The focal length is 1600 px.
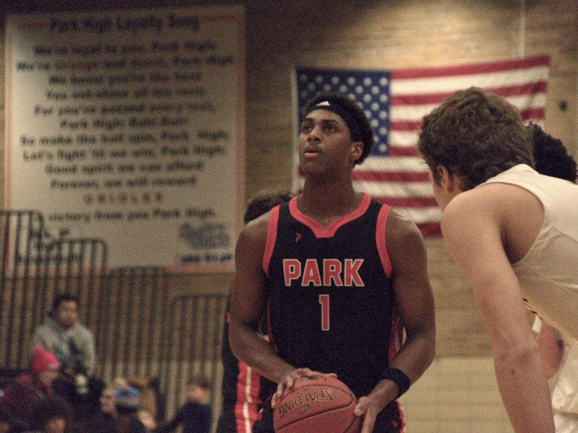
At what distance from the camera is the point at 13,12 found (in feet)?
66.0

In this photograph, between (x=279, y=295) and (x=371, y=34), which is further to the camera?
(x=371, y=34)

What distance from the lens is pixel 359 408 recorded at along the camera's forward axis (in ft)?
17.8

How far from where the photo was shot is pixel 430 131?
15.0 ft

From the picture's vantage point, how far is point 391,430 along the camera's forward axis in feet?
19.3

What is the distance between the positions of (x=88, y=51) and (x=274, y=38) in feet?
7.87

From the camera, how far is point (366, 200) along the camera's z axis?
6.27m

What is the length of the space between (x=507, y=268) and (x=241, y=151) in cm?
1523

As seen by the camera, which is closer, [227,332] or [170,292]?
[227,332]

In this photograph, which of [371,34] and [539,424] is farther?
[371,34]

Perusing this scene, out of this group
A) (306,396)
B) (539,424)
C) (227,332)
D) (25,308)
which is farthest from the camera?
(25,308)

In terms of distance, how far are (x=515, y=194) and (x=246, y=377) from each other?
133 inches

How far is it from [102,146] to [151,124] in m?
0.67

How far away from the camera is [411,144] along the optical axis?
18234 mm

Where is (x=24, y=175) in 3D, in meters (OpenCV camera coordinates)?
(-3.26, -0.50, 19.72)

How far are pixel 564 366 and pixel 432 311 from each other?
1727mm

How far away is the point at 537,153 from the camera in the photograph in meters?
6.32

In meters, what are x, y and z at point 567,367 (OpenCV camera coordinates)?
(1.30, 0.71, 7.48)

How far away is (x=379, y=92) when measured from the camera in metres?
18.5

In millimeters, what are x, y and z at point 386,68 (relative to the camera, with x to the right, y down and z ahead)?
(1134, -1736, 18689)

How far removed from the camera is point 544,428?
3749 millimetres

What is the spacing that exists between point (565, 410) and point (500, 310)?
12.0 feet

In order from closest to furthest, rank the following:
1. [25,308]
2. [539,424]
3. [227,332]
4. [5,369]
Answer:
[539,424] < [227,332] < [5,369] < [25,308]
